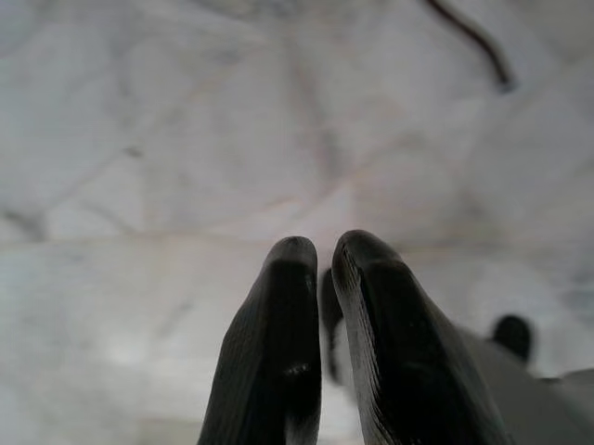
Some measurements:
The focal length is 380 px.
### Distance of pixel column 97, row 48 from the lens? Tell me briefly.
30.0 inches.

### What is the distance between the camera and pixel column 84, row 191? Tell me briefly.
Close to 28.7 inches.

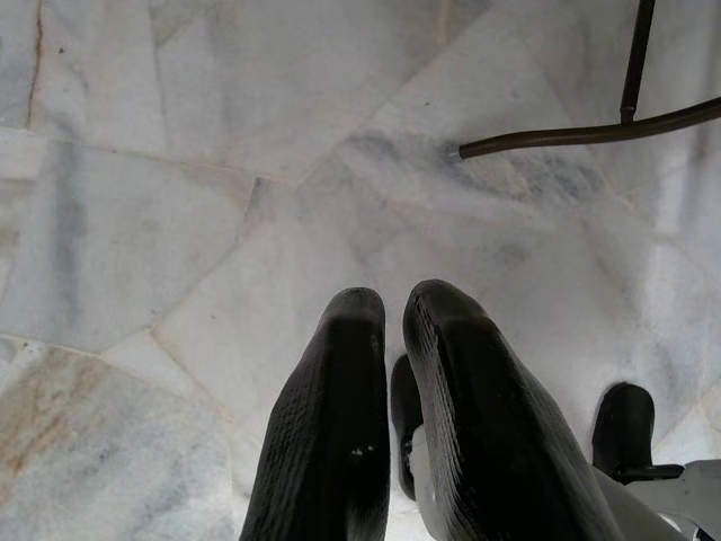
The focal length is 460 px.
### Distance of pixel column 107, row 159 from the lens? Tell me briefly.
27.6 inches.

### What is the distance between the camera and pixel column 204, row 484? Tell me briefly.
Close to 24.9 inches.

